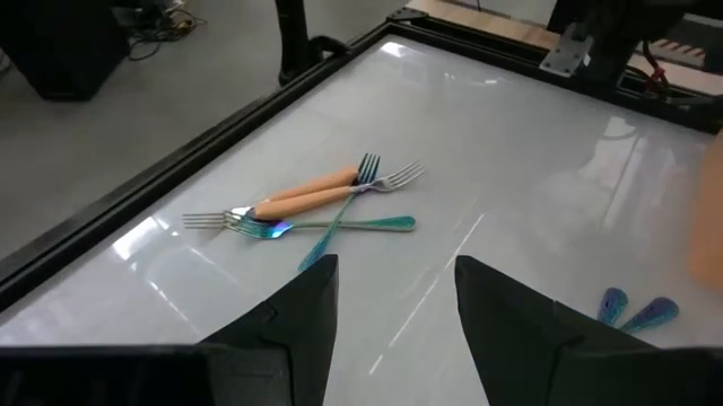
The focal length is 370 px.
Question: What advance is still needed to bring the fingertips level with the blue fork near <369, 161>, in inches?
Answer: Around 13.9in to go.

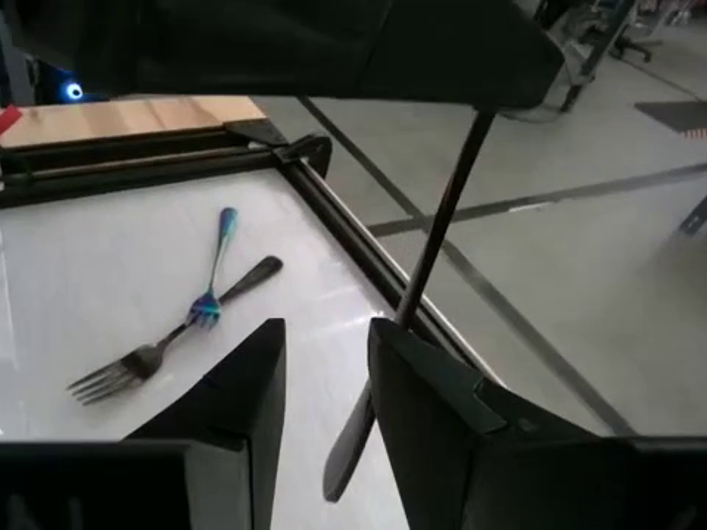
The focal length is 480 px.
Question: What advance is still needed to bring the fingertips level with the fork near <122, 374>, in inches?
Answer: Around 7.2in to go.

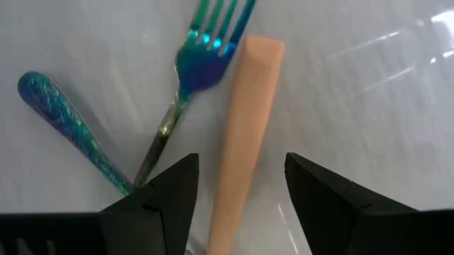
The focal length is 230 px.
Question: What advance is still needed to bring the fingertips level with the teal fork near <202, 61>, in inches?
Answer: Around 0.9in to go.

